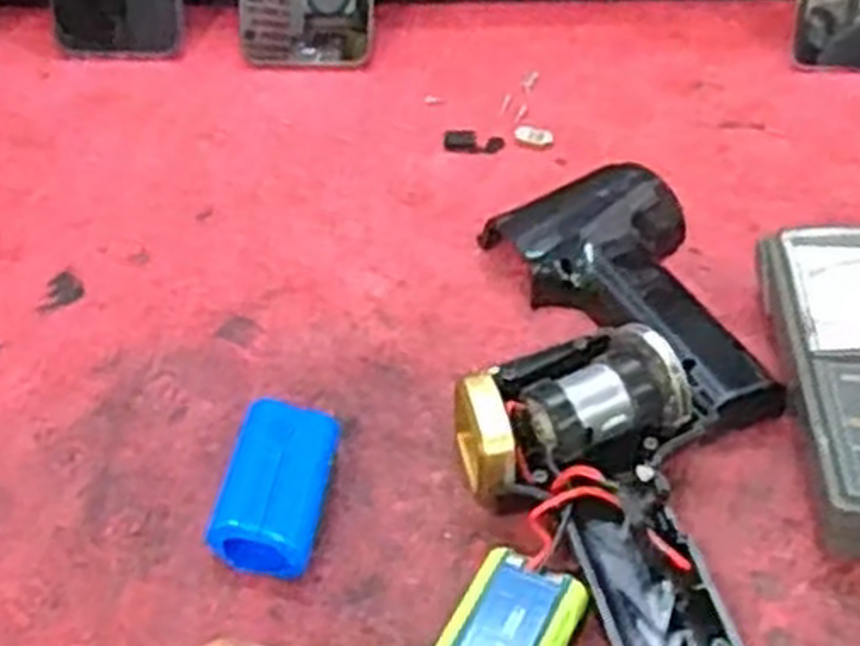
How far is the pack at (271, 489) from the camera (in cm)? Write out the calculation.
Opposite edges: (293, 405), (250, 574)
True size ≈ 6.4 cm
Size in the image = √((293 - 250)² + (574 - 405)²) = 174 px
Focal length ≈ 1140 px
Depth = focal length × true size / size in the image = 1140 × 6.4 / 174 = 41.9 cm
